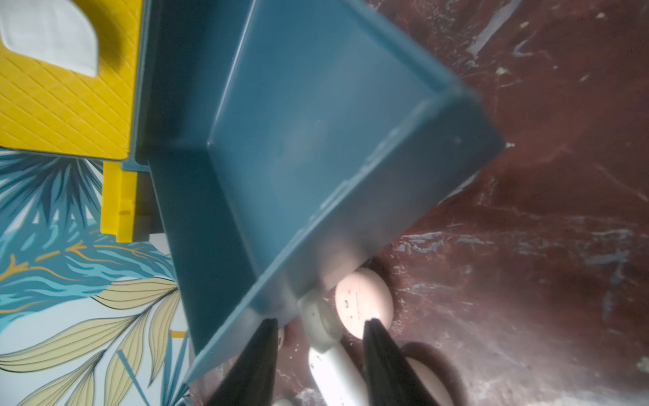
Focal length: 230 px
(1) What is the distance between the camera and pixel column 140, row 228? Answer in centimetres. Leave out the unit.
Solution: 47.6
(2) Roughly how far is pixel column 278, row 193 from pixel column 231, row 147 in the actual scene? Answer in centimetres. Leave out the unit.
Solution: 8.1
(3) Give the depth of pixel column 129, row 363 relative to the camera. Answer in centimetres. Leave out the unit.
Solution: 56.7
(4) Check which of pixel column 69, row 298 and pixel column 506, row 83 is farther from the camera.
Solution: pixel column 69, row 298
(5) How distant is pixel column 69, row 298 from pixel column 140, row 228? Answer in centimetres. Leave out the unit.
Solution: 26.9
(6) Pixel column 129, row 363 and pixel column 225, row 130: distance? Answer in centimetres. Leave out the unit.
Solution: 67.6
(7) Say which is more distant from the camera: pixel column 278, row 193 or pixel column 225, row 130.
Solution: pixel column 225, row 130
